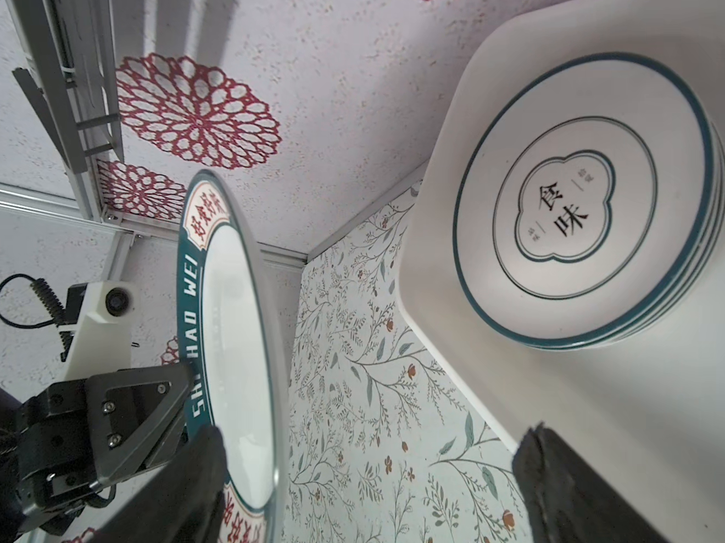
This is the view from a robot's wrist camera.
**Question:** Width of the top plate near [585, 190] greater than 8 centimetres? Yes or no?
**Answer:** yes

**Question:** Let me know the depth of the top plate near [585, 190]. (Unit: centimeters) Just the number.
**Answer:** 24

